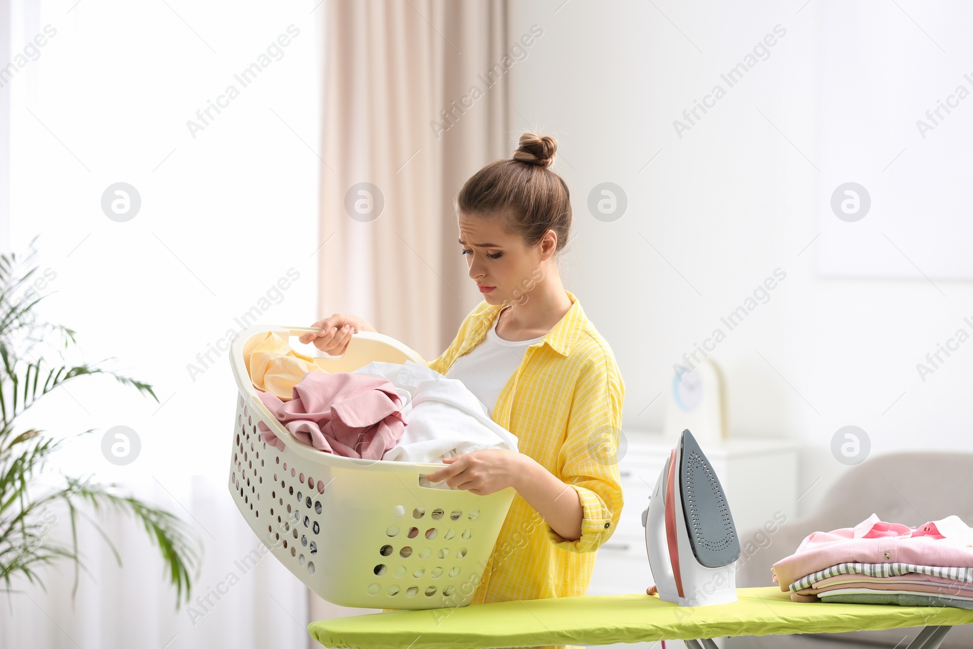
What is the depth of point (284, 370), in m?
4.41
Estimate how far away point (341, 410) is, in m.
4.10
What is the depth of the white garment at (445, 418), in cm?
414.1
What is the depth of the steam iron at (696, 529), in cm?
417.7
